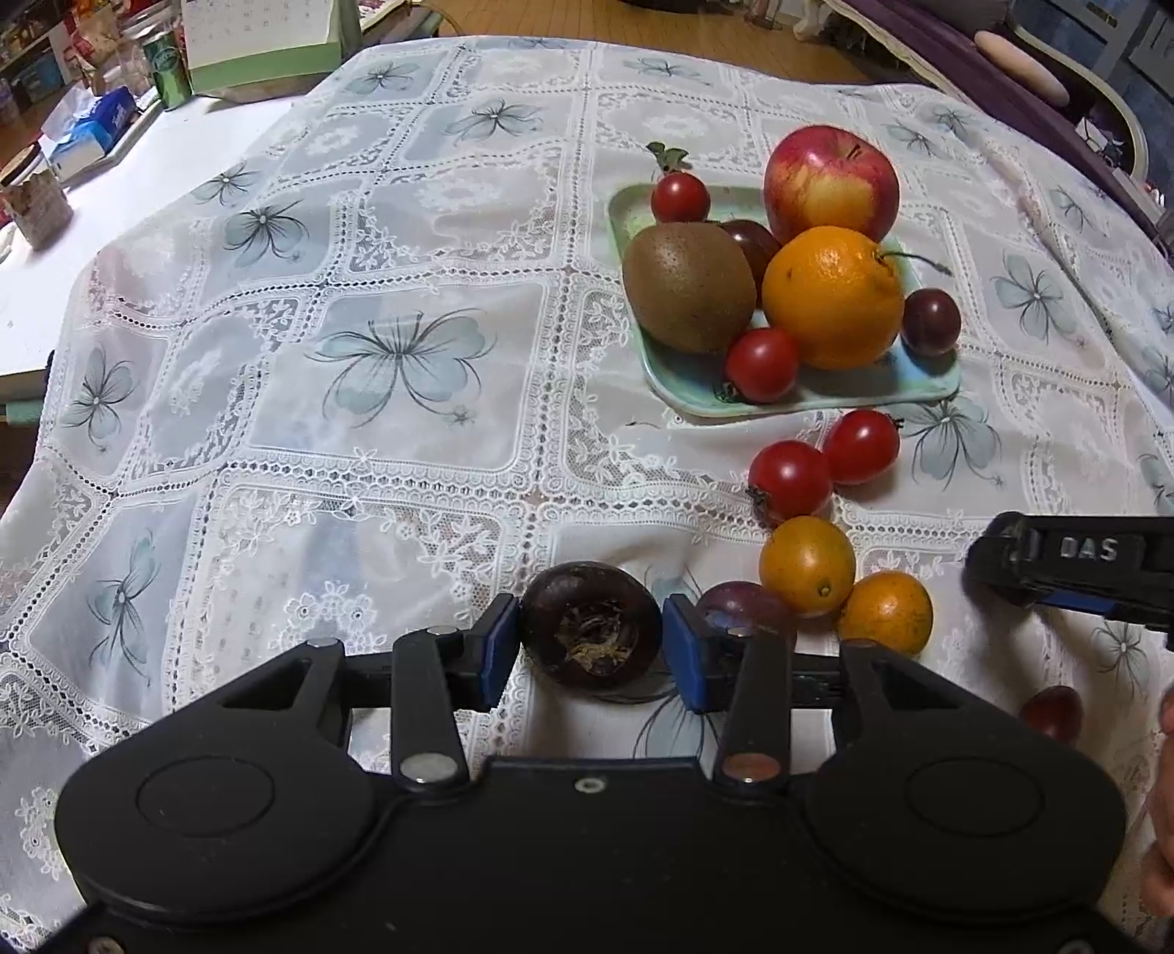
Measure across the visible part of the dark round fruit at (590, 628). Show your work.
Real size: about 3.6 cm
Opposite edges: (590, 562), (590, 690)
Size in pixels = 690 - 562 = 128 px
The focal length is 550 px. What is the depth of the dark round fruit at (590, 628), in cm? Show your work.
Distance = focal length * real size / size in pixels = 550 * 3.6 / 128 = 15.5 cm
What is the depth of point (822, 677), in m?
0.090
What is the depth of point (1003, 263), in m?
0.292
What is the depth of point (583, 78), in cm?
37.9
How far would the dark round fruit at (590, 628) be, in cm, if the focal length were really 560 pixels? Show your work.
Distance = focal length * real size / size in pixels = 560 * 3.6 / 128 = 15.8 cm
